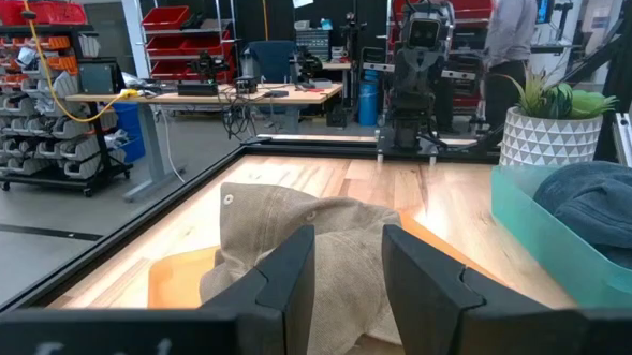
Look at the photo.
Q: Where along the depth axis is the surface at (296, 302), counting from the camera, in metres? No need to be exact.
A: The camera is 0.07 metres from the surface at (296, 302).
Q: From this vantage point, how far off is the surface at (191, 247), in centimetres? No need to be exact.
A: Estimated at 46 centimetres.
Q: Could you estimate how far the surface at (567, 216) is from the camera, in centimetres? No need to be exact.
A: Roughly 37 centimetres.
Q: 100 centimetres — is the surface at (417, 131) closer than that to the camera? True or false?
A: True.
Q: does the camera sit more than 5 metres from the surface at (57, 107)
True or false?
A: False.
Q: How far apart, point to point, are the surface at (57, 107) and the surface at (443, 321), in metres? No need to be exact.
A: Around 3.27 metres, point to point.
